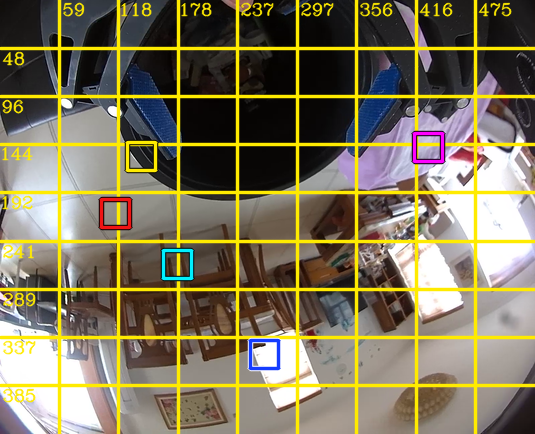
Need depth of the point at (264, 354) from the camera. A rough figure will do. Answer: 281 cm.
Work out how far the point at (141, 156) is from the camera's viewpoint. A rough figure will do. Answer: 18 cm.
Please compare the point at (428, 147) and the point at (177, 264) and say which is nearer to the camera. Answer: The point at (428, 147).
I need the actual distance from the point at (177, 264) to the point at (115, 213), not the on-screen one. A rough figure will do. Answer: 104 cm.
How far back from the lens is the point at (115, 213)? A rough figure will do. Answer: 119 cm.
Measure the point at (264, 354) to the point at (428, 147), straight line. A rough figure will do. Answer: 355 cm.
